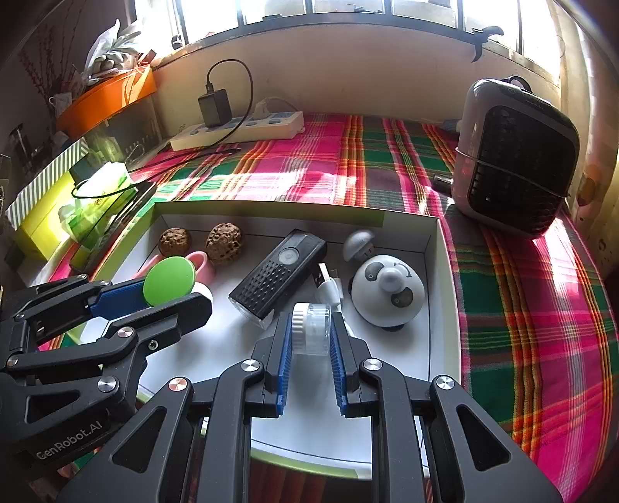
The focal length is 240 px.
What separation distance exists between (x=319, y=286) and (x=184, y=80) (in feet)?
1.800

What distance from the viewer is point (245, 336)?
136 millimetres

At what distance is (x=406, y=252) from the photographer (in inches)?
6.41

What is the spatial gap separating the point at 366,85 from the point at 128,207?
0.441m

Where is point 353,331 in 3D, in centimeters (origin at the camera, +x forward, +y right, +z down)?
(13.2, 2.7, 4.1)

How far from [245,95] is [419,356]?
514 mm

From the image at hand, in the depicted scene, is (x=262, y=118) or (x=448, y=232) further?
(x=262, y=118)

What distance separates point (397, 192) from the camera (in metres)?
0.216

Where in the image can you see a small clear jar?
(311, 328)

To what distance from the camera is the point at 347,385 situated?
0.071 m

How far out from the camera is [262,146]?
31.4 centimetres

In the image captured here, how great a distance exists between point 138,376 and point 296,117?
14.95 inches

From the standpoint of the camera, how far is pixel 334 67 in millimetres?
327

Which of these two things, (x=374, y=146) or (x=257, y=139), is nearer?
(x=374, y=146)

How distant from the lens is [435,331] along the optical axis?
0.116 metres

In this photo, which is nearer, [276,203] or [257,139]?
[276,203]

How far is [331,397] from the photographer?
0.109m

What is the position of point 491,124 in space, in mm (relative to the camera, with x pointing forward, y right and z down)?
(113, 135, -99)
